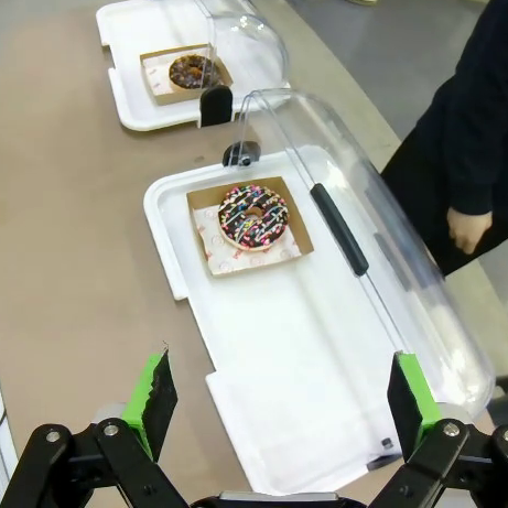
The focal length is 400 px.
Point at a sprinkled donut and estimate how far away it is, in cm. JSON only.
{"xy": [254, 215], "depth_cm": 53.8}
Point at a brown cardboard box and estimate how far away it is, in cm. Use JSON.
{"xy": [204, 198], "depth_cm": 54.1}
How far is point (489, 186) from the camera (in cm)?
52.0
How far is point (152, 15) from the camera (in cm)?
76.3
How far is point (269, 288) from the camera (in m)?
0.515
